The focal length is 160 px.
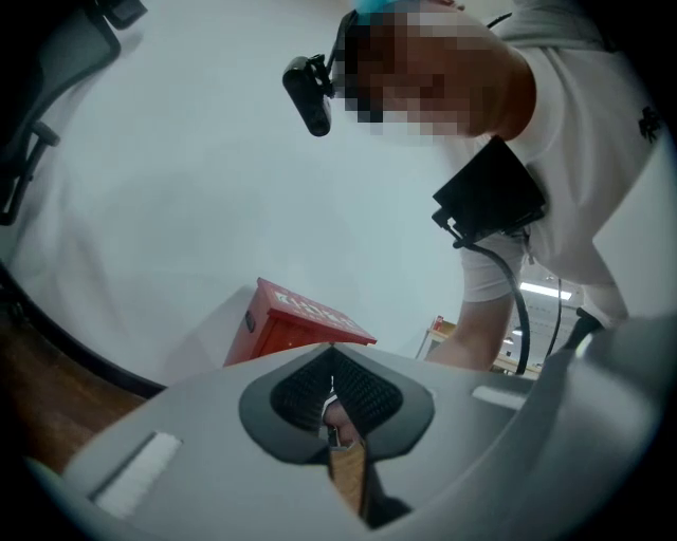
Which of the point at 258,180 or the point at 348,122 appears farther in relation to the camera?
the point at 348,122

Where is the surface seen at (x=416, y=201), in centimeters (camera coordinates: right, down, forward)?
(38.2, -34.3, 71.7)

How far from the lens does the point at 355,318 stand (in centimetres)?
60.8

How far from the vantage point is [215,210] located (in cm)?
33.0

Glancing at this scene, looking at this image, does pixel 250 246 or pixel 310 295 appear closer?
pixel 250 246

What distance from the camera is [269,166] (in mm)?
375

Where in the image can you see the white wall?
(190,190)

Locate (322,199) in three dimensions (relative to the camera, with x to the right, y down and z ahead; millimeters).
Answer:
(-55, -221, 472)

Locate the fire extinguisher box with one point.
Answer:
(300, 323)

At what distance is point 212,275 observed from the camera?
352mm

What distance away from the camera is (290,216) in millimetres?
432

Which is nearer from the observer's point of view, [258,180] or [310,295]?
[258,180]

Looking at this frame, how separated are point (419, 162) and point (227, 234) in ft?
2.993

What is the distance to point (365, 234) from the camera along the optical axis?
0.574 meters

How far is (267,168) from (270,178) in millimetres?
29

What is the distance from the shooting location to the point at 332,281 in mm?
530

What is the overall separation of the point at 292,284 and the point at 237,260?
0.169 meters

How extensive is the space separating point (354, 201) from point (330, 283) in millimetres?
300

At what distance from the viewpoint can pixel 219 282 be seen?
363 mm
